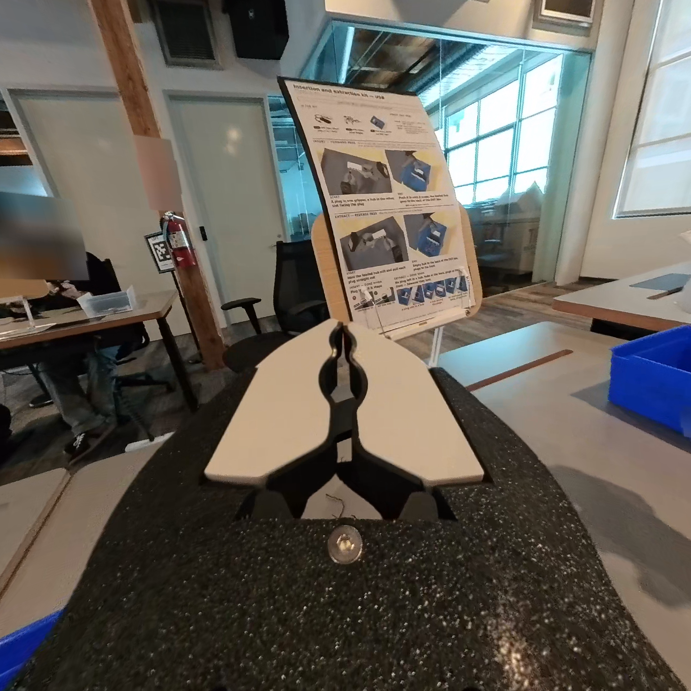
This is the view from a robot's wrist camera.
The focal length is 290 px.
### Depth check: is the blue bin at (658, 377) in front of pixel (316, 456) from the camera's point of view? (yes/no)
no

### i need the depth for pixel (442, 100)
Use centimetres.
Pixel (442, 100) sits about 478.8 cm away.

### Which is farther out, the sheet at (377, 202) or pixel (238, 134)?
Pixel (238, 134) is deeper.

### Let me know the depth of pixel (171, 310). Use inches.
I'd say 137.2 in.

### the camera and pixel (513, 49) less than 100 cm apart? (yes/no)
no

